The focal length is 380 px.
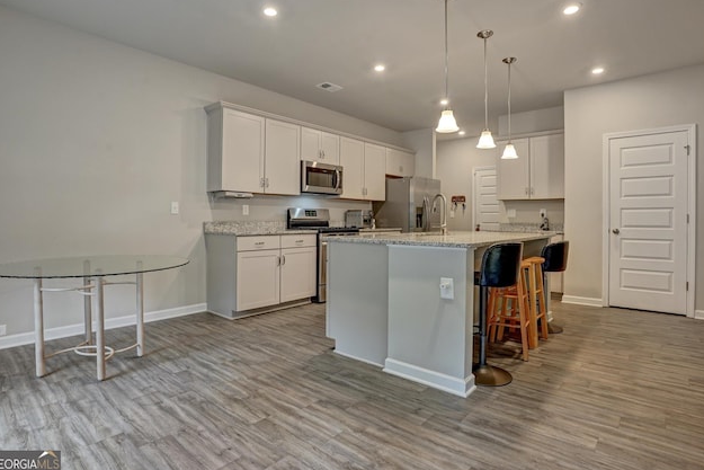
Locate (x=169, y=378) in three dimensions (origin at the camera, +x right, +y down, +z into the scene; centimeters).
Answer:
(-119, 93, 249)

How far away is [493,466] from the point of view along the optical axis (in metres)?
1.61

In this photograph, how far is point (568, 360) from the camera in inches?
112

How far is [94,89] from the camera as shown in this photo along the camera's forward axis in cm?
341

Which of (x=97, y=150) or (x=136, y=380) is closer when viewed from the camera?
(x=136, y=380)

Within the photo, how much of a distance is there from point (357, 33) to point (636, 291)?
422 centimetres

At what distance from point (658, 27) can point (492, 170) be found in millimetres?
4149

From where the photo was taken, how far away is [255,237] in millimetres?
4027

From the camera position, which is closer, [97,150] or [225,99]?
[97,150]

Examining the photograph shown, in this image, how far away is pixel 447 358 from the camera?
2.32 metres

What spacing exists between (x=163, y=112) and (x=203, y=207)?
104cm

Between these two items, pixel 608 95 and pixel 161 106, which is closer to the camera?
pixel 161 106

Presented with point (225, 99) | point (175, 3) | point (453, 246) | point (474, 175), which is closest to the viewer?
point (453, 246)

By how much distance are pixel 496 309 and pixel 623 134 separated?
9.57 ft

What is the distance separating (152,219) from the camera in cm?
381

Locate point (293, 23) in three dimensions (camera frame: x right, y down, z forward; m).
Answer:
(-0.49, -1.78, 3.20)

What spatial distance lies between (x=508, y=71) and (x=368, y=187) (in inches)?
97.7

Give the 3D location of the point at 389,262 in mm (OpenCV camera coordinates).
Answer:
(251, 183, 2588)

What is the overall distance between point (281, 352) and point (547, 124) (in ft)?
16.3

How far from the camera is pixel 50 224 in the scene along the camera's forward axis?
320 centimetres

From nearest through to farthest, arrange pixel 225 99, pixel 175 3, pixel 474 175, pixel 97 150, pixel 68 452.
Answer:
1. pixel 68 452
2. pixel 175 3
3. pixel 97 150
4. pixel 225 99
5. pixel 474 175

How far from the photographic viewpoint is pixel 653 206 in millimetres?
4342

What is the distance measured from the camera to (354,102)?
534 cm
